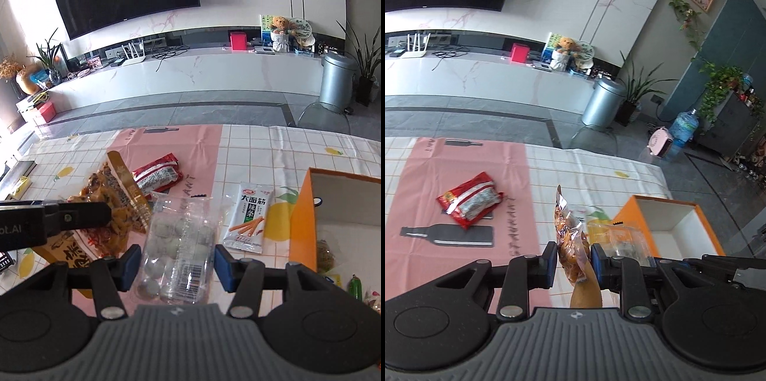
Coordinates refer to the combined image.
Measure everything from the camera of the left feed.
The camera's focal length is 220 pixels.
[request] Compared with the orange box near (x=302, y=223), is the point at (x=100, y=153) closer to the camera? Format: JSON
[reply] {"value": false}
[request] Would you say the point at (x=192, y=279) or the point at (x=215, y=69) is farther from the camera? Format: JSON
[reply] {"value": "point at (x=215, y=69)"}
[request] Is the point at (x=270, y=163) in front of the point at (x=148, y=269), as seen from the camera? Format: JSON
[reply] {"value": false}
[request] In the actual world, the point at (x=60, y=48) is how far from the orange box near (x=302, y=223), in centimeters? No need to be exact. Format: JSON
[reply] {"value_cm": 244}
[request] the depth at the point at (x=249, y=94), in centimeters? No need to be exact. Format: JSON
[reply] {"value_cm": 149}
